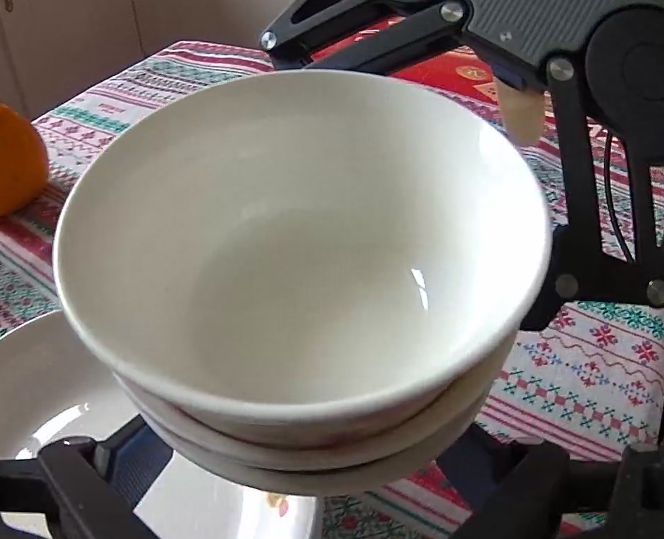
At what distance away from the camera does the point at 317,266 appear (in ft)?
0.506

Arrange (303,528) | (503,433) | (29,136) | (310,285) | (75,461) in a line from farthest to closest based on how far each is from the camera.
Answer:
(29,136)
(503,433)
(303,528)
(310,285)
(75,461)

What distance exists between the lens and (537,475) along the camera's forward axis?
0.086 m

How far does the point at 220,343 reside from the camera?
13.6cm

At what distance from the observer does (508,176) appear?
0.121 m

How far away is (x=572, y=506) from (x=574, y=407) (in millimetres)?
166

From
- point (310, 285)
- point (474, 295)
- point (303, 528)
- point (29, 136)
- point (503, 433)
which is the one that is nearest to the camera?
point (474, 295)

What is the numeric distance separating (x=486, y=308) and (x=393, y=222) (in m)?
0.048

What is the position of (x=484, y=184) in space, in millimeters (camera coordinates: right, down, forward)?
(39, -22, 131)

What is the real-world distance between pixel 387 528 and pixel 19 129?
363 mm

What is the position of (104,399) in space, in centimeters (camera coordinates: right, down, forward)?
(-11.2, 6.4, 23.7)

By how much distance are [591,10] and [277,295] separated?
12.9cm

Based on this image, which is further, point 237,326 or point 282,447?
point 237,326

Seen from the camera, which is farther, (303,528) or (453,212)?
(303,528)

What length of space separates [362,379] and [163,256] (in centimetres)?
6.2

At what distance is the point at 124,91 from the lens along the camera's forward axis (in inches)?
20.15

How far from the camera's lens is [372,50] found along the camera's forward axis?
163 millimetres

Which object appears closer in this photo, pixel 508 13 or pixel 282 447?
pixel 282 447

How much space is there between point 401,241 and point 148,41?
51.18 inches

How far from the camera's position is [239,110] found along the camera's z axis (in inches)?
5.85

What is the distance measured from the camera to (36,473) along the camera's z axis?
8.3 centimetres

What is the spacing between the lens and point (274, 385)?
131 millimetres

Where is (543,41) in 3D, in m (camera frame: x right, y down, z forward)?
(0.064, -0.068, 0.138)
